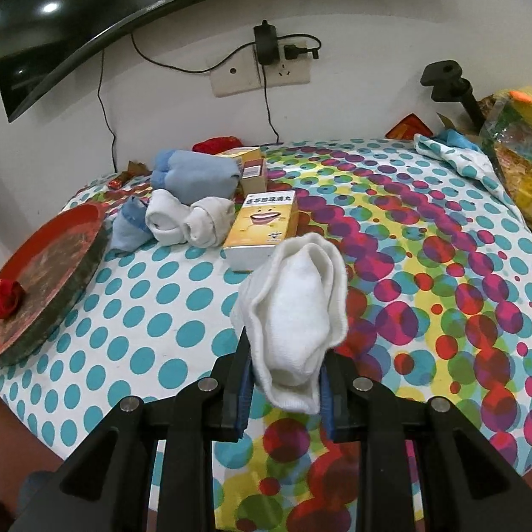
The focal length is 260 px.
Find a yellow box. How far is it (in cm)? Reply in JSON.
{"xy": [262, 228], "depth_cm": 21.8}
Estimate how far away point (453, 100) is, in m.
0.300
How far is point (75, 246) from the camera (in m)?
0.330
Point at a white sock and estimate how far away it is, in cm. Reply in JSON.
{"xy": [296, 314], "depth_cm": 9.2}
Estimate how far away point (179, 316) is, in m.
0.202
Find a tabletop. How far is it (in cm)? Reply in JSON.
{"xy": [434, 277], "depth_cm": 18.9}
